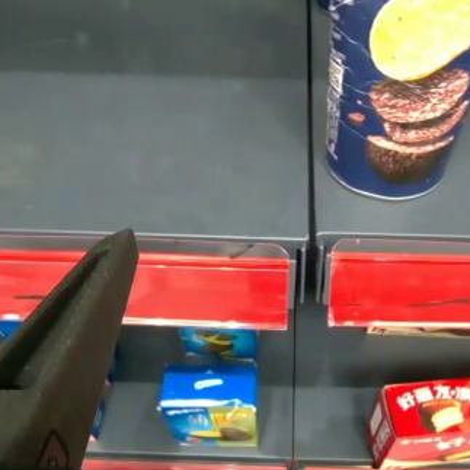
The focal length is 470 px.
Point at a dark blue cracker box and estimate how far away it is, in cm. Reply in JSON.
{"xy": [208, 399], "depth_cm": 47.5}
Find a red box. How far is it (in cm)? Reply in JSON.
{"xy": [460, 419], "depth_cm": 49.4}
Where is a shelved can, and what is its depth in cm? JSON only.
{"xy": [412, 45], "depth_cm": 19.8}
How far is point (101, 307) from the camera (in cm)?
9.8
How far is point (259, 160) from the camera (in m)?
0.275
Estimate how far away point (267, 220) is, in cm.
25.0
